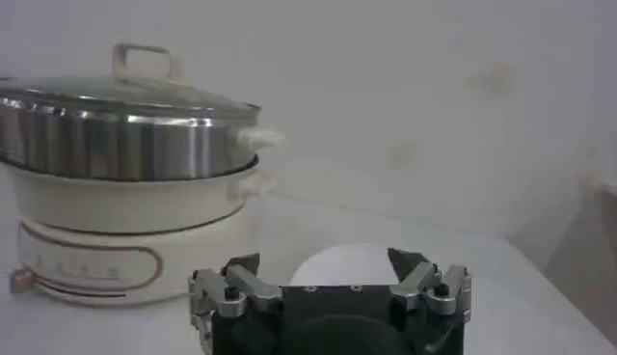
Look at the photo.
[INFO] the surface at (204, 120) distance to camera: 0.318 meters
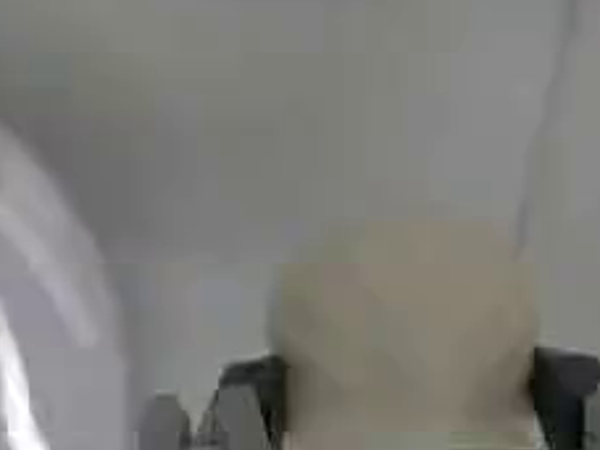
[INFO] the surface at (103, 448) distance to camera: 0.398 meters
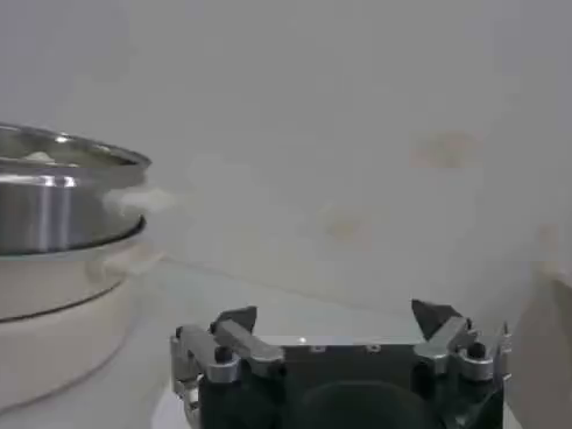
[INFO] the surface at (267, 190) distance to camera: 0.694 meters
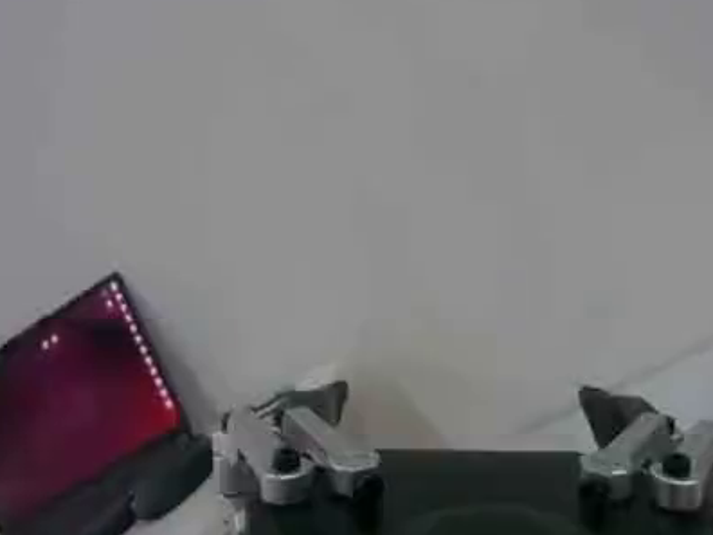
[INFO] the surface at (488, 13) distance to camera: 0.647 meters
